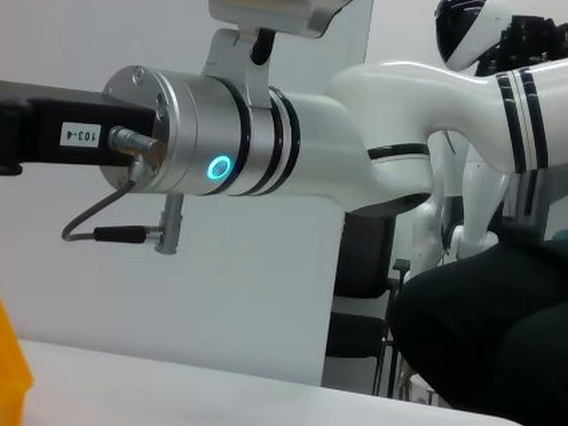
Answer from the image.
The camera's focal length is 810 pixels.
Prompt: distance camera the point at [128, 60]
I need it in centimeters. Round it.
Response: around 82 cm

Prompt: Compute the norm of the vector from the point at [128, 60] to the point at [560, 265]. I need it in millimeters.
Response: around 727 mm

